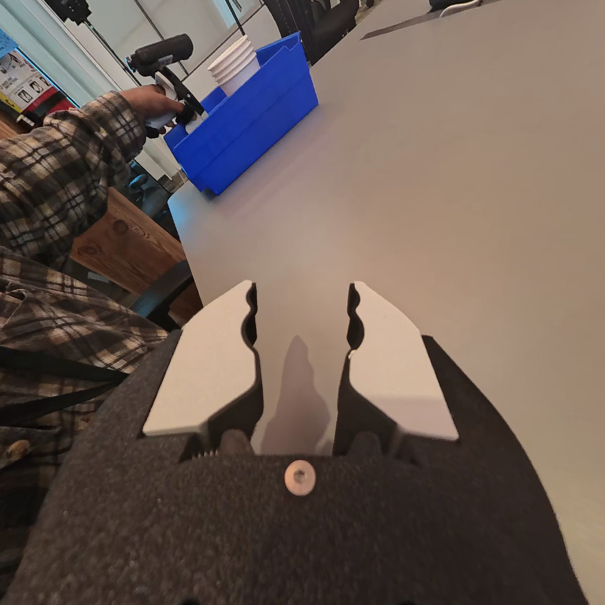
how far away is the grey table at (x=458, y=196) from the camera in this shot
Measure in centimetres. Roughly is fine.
21 centimetres
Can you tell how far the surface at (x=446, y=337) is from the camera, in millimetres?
162 millimetres
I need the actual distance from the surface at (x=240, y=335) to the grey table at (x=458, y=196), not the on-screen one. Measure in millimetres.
223 millimetres
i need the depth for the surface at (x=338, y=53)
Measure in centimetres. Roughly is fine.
60 centimetres
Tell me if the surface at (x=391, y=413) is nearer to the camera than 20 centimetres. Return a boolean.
True
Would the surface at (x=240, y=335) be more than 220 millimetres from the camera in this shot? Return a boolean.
False
